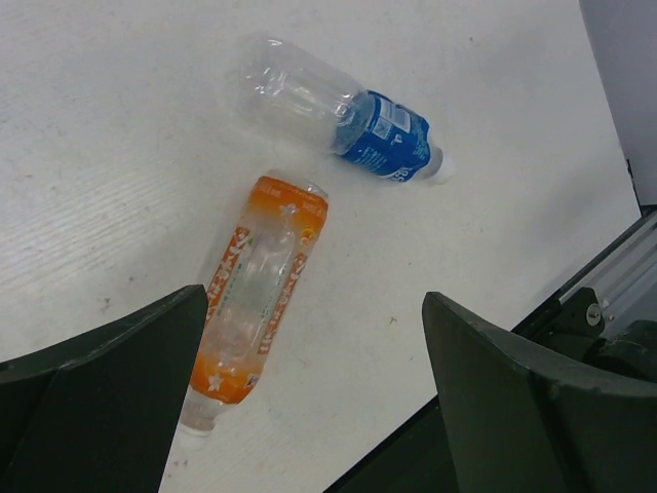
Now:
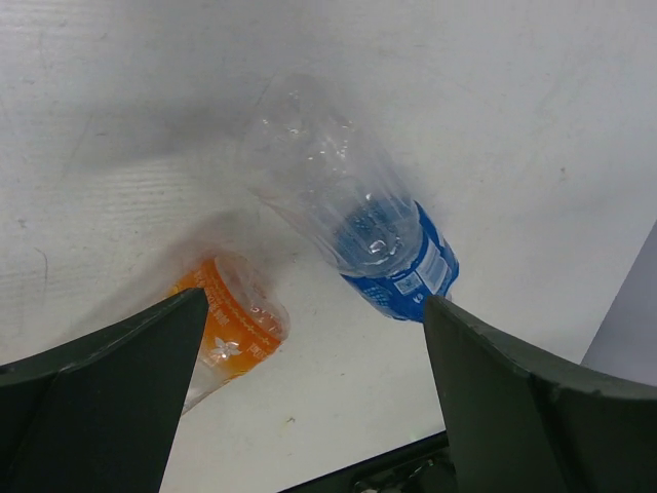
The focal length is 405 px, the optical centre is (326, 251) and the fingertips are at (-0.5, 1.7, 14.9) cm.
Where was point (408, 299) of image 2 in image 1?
[391, 142]
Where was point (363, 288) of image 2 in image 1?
[360, 154]
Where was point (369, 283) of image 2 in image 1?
[359, 147]
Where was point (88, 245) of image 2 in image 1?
[187, 210]
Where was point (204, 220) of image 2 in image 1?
[245, 169]
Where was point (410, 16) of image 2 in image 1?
out of view
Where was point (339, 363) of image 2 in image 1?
[401, 253]
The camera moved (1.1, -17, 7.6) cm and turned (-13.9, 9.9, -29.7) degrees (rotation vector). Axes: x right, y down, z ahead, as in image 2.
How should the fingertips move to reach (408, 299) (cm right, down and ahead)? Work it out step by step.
Same point in image 1: (391, 142)
Lens distortion: small
Without the rotation = (391, 142) rotated by (13.9, -9.9, 29.7) degrees = (400, 69)
Shift in y = 69 − 299 = -230 px
Pixels from centre = 69 − 251 = -182 px
Depth = (focal length × move down − pixels from centre × move ahead) / shift = (405 × (-17) − (-182) × 7.6) / (-230) = (-6885 − (-1383.2)) / (-230) = -5501.8 / (-230) = 23.9 cm
Right of the camera = (x − centre x) × depth / focal length = (408 − 326) × 23.9 / 405 = 4.8 cm
Down from the camera = (y − centre y) × depth / focal length = (299 − 251) × 23.9 / 405 = 2.8 cm
Offset = (right, down, depth) − fingertips = (4.8, 2.8, 23.9) − (-0.5, 1.7, 14.9) = (5.3, 1.1, 9.0) cm
If I closed now, would that point be between the fingertips? no
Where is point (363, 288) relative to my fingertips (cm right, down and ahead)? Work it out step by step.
Same point in image 1: (360, 154)
Lens distortion: small
Without the rotation = (360, 154) rotated by (13.9, -9.9, 29.7) degrees = (366, 62)
Shift in y = 62 − 288 = -226 px
Pixels from centre = 62 − 251 = -189 px
Depth = (focal length × move down − pixels from centre × move ahead) / shift = (405 × (-17) − (-189) × 7.6) / (-226) = (-6885 − (-1436.4)) / (-226) = -5448.6 / (-226) = 24.1 cm
Right of the camera = (x − centre x) × depth / focal length = (363 − 326) × 24.1 / 405 = 2.2 cm
Down from the camera = (y − centre y) × depth / focal length = (288 − 251) × 24.1 / 405 = 2.2 cm
Offset = (right, down, depth) − fingertips = (2.2, 2.2, 24.1) − (-0.5, 1.7, 14.9) = (2.7, 0.5, 9.2) cm
If I closed now, would that point be between the fingertips? no
